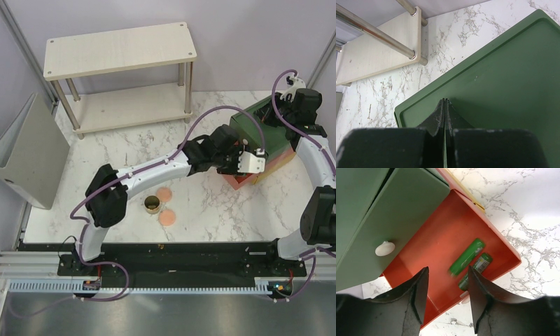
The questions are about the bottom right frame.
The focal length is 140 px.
find the forward offset of the white knob at (384,248) from the fingertips along the tool axis
1) 3.8 in
2) 2.1 in
3) 0.7 in
4) 1.2 in
3)
Sideways adjustment for the white knob at (384,248)?
1) left: 2.7 in
2) right: 2.7 in
1)
